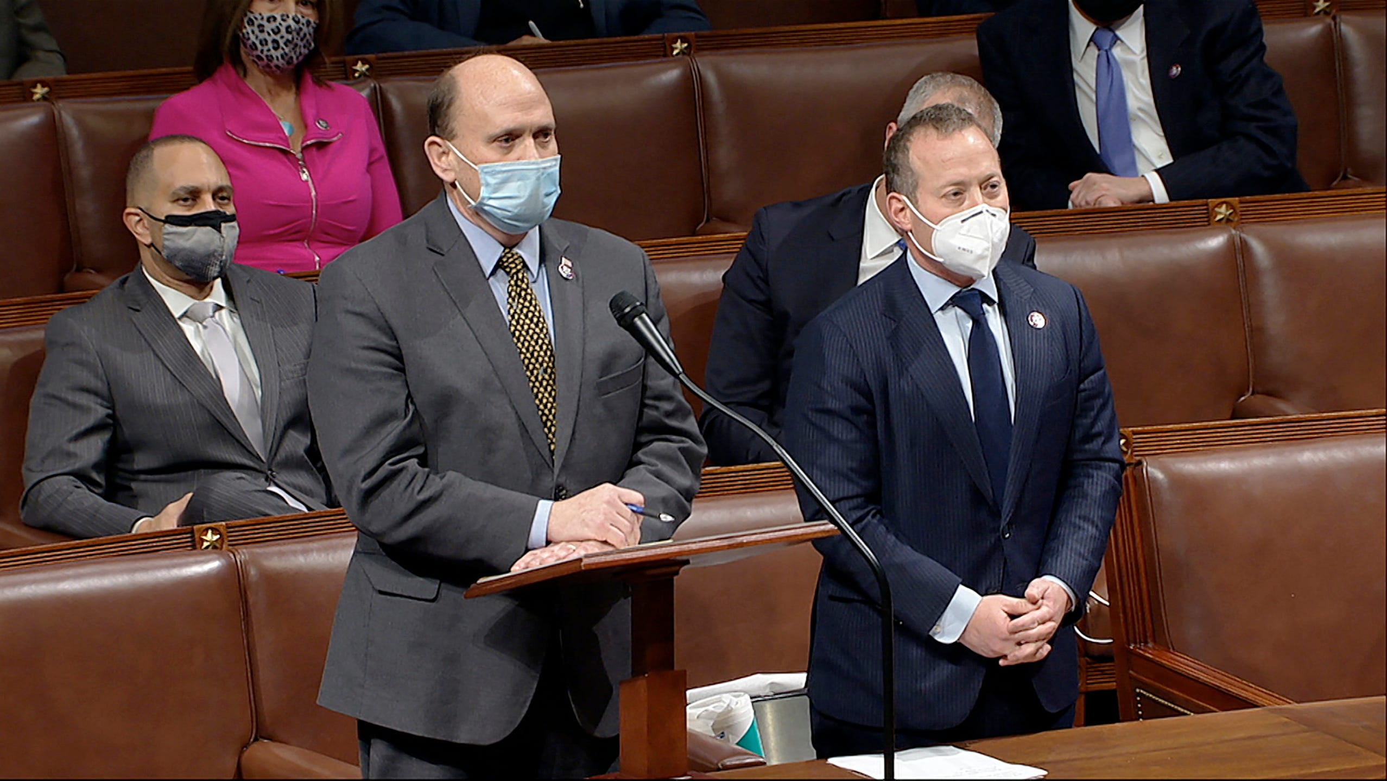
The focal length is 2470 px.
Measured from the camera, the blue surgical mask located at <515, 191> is 3.21 metres away.
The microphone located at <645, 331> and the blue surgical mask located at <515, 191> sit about 0.39 metres from each other.
